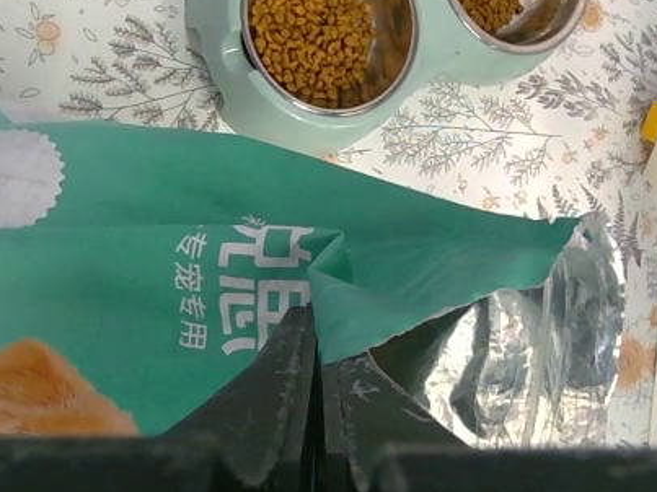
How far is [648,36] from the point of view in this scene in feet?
2.005

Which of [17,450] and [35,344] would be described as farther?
[35,344]

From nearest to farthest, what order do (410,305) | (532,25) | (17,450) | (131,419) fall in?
(17,450)
(410,305)
(131,419)
(532,25)

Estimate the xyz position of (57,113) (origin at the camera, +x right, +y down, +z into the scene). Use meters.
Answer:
(-0.163, -0.080, 0.420)

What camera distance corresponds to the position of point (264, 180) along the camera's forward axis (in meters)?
0.190

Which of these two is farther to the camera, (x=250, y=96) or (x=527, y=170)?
(x=527, y=170)

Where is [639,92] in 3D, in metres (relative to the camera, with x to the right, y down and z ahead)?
(0.273, -0.135, 0.609)

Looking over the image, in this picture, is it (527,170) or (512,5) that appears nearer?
(512,5)

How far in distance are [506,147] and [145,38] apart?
285mm

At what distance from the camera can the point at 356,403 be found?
9.1 cm

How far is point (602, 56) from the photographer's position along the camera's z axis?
591mm

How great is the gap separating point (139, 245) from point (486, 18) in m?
0.412

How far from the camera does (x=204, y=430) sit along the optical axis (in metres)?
0.082

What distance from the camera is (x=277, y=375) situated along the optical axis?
0.102 metres

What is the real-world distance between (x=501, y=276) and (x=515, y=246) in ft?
0.047

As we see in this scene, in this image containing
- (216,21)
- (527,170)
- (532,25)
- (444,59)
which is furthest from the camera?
(527,170)

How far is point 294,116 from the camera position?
0.426 m

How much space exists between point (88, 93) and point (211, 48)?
0.080 meters

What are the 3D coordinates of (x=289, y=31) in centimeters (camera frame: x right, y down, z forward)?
(-2.5, -13.8, 44.9)

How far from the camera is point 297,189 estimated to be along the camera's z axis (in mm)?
187

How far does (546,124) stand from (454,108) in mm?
90

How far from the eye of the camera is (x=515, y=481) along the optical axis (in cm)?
3.3
